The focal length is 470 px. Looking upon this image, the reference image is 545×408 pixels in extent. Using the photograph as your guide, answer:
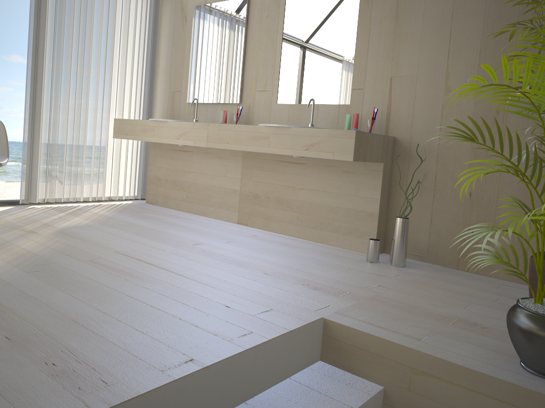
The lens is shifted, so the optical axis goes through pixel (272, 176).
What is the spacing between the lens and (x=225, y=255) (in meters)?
2.70

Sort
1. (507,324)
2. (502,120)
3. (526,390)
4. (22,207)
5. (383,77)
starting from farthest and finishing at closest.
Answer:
(22,207) → (383,77) → (502,120) → (507,324) → (526,390)

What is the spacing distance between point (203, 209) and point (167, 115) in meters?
1.09

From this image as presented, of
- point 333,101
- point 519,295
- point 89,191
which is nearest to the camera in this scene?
point 519,295

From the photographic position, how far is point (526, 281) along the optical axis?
1540 millimetres

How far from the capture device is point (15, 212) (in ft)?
11.4

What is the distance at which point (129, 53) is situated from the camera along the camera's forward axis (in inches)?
170

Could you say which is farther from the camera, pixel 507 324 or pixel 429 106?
pixel 429 106

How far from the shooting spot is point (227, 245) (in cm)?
296

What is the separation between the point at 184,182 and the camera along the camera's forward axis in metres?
4.17

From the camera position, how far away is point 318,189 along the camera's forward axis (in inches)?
130

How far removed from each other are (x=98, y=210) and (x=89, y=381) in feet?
9.29

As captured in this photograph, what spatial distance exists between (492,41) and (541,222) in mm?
1055

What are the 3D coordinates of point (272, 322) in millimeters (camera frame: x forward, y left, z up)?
(1733, -1, -540)

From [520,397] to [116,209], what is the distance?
3365 millimetres

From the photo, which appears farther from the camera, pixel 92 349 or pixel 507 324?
pixel 507 324

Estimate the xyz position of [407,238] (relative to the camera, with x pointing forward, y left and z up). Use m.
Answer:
(2.77, -0.79, -0.37)

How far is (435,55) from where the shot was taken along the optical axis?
2918 mm

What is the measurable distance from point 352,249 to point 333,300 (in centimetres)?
111

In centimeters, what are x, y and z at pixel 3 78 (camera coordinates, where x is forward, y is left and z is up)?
(1245, 711, 257)

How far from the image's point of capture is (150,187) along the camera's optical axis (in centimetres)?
447

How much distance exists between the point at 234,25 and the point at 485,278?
2.71 m

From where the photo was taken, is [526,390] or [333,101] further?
[333,101]
